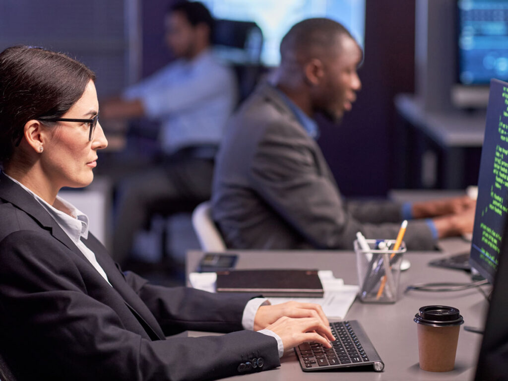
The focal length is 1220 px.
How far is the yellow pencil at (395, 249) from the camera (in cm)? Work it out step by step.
Edges: (406, 220), (377, 299)
Real size parallel to the image plane ≈ 17.9 cm
Size in the image = sqrt((406 - 377)^2 + (299 - 220)^2) = 84 px
Depth = focal length * real size / size in the image = 1220 * 17.9 / 84 = 260.0 cm
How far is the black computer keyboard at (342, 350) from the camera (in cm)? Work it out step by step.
Edges: (294, 349), (375, 349)
Real size parallel to the image plane ≈ 15.1 cm
Size in the image = 375 - 294 = 81 px
Depth = focal length * real size / size in the image = 1220 * 15.1 / 81 = 227.4 cm
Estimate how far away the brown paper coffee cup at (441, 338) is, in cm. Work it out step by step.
Edges: (438, 305), (438, 372)
Real size parallel to the image plane ≈ 12.0 cm
Size in the image = 372 - 305 = 67 px
Depth = focal length * real size / size in the image = 1220 * 12.0 / 67 = 218.5 cm
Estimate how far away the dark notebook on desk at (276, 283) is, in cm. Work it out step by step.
Edges: (215, 283), (321, 283)
Real size parallel to the image plane ≈ 23.1 cm
Size in the image = 321 - 215 = 106 px
Depth = focal length * real size / size in the image = 1220 * 23.1 / 106 = 265.9 cm
